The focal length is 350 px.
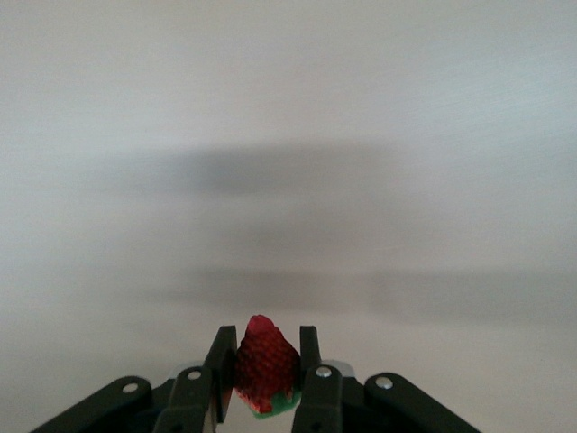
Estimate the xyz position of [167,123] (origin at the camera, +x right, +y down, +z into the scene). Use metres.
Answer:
(-0.085, -0.065, 0.238)

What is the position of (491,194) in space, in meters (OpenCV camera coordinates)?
(0.119, -0.014, 0.205)

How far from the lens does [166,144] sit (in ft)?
0.793

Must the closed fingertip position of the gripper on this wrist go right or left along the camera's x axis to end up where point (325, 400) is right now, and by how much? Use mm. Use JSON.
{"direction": "right", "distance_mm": 21}

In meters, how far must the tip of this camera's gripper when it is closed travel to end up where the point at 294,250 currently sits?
0.085

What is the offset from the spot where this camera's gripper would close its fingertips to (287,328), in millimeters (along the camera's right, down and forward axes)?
(8, 20, 89)

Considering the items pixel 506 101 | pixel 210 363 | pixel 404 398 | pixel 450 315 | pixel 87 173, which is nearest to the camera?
pixel 404 398

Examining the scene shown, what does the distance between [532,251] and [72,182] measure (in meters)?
0.320

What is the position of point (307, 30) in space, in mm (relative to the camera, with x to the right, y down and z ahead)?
(10, -112, 207)

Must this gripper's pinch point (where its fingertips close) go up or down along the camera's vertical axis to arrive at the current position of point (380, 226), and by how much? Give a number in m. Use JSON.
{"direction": "up", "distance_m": 0.054}

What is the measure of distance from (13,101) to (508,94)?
0.336 m

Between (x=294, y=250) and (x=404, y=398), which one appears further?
(x=294, y=250)

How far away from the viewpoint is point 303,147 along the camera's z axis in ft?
0.731

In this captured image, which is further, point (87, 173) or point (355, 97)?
point (87, 173)

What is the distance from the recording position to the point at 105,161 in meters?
0.254

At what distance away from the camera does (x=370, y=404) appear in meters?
0.106

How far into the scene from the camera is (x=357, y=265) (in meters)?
0.232

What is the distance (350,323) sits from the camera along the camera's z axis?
0.242m

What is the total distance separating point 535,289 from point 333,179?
0.141 metres

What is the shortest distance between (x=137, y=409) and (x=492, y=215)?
0.673 feet

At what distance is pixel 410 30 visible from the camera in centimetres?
19.6

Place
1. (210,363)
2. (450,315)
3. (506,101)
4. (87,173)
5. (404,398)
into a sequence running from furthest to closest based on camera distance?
(87,173) > (450,315) > (506,101) > (210,363) > (404,398)

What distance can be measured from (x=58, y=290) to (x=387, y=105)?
0.965 ft

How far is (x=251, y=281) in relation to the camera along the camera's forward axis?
25.1 cm

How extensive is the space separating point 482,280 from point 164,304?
227 millimetres

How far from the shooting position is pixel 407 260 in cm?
22.4

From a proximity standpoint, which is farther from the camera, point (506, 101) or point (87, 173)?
point (87, 173)
